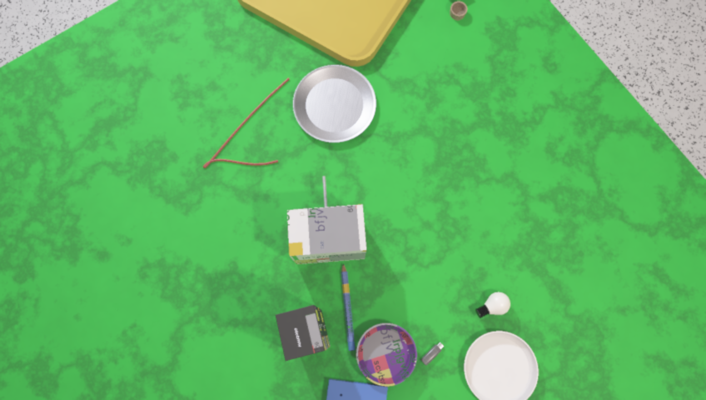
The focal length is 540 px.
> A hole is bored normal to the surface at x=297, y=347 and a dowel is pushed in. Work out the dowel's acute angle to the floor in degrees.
90°
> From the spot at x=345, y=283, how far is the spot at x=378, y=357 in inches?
5.0 inches
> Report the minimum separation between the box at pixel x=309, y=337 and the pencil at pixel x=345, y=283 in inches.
1.1 inches
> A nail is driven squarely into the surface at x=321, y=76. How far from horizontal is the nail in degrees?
66°
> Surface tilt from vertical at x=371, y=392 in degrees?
90°
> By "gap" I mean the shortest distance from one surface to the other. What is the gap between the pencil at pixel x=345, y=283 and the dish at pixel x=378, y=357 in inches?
0.3 inches
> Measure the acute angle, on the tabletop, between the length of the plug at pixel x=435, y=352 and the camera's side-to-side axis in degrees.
43°
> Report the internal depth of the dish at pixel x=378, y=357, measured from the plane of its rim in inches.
0.8 inches
